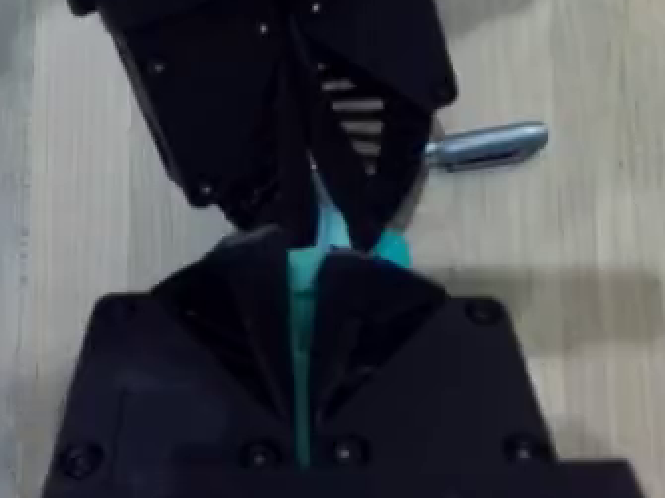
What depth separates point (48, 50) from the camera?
315 mm

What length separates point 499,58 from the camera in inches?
12.08

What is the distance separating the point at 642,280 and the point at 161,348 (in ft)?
0.743

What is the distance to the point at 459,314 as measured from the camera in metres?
0.151

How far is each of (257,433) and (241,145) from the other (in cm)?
9.5

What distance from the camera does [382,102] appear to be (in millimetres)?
216

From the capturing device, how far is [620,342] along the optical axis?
11.88 inches

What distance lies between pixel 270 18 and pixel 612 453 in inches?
8.73

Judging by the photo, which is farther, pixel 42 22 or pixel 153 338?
pixel 42 22

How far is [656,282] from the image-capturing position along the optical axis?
30.2cm

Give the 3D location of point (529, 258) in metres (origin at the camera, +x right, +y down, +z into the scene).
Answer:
(0.080, 0.004, 0.304)

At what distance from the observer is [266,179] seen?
8.25 inches

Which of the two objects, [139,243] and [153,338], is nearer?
[153,338]

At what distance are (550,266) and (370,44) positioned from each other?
5.70 inches

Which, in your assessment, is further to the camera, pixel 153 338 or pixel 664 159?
pixel 664 159

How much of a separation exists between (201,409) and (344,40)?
4.48 inches

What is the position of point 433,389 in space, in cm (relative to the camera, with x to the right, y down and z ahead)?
(1.8, 2.5, 13.3)

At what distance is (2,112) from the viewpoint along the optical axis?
0.315 metres

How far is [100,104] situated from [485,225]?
175 millimetres

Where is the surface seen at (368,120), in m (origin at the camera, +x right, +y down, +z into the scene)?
(0.011, -0.039, 0.219)

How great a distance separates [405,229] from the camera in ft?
1.005
